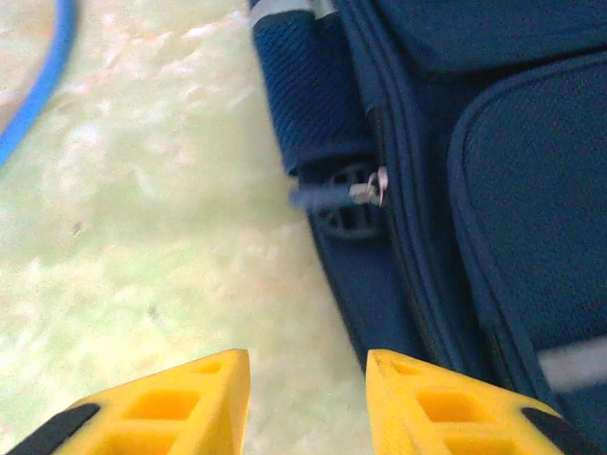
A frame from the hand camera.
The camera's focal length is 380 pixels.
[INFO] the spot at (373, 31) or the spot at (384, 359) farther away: the spot at (373, 31)
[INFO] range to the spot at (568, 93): 0.140 meters
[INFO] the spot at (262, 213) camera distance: 0.203 meters
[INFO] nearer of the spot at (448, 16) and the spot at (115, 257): the spot at (448, 16)
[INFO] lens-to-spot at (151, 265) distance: 0.197 meters
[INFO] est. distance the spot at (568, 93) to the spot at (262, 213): 0.143 meters
